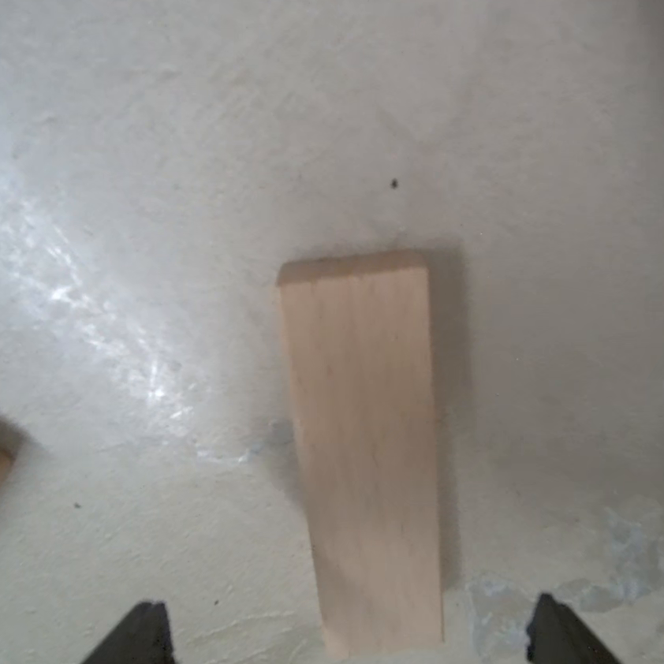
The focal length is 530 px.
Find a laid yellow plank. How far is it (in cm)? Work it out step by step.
Location: (352, 304)
Edge pixels: (299, 461), (435, 447)
Size in pixels = √((435 - 299)² + (461 - 447)²) = 137 px
Real size ≈ 2.9 cm
Depth = focal length · real size / size in pixels = 530 · 2.9 / 137 = 11.2 cm
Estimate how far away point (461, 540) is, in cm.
13.9
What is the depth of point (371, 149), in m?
0.105
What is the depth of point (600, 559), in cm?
14.3
